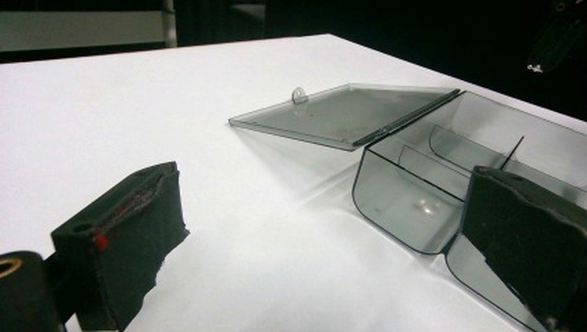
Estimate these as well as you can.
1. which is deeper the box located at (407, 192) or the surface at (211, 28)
the surface at (211, 28)
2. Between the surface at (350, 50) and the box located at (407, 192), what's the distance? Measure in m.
0.435 m
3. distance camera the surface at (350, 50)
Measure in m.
0.531 m
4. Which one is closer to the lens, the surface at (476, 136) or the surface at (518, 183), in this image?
the surface at (518, 183)
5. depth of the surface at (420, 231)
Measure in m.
0.162 m
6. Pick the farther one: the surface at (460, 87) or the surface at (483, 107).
the surface at (460, 87)
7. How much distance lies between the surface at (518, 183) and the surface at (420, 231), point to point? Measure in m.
0.087 m
